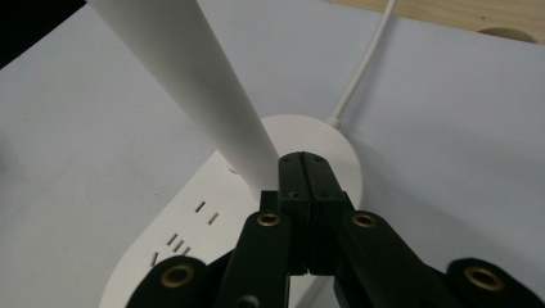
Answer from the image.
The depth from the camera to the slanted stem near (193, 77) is 3.1 in.
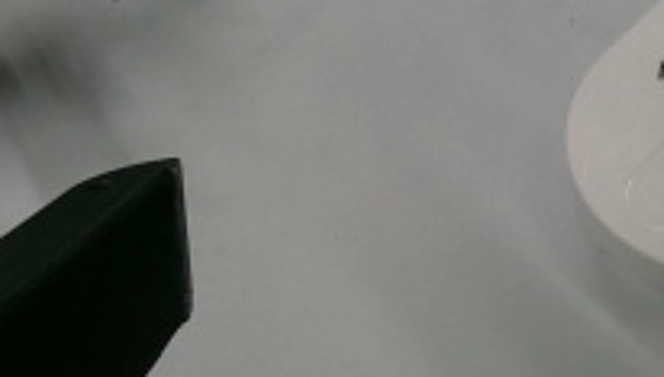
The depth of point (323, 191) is 10.8 in.
